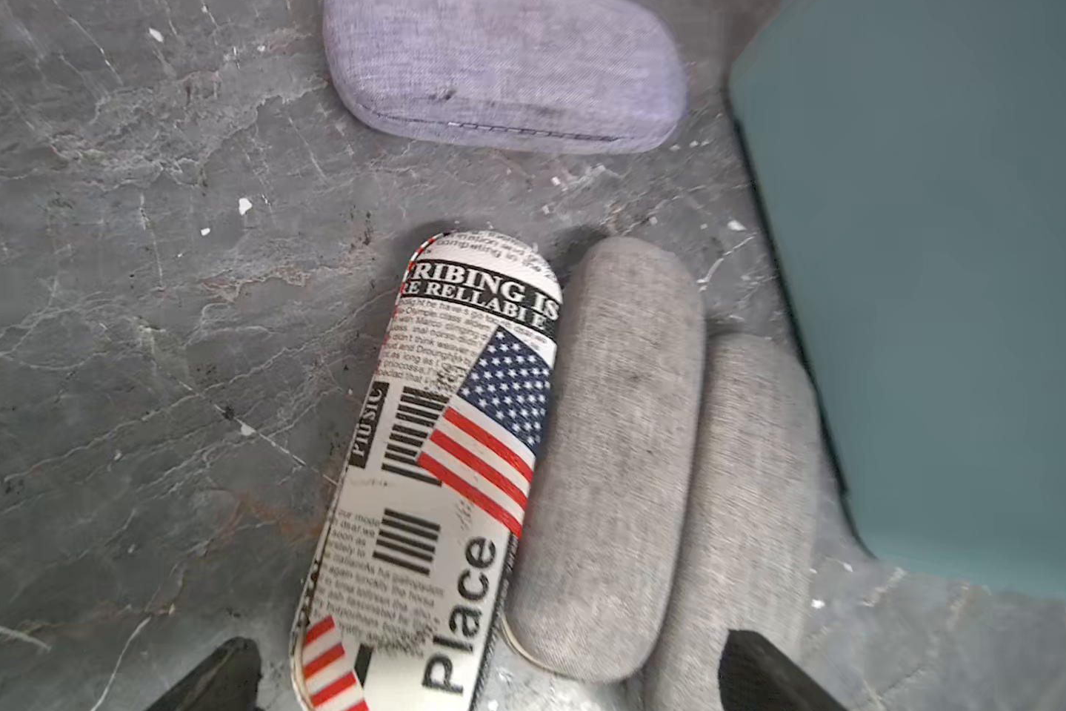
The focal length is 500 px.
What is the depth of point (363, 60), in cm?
17.9
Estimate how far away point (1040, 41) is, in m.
0.152
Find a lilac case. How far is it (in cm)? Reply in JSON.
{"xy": [501, 58], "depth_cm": 19.1}
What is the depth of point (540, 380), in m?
0.169
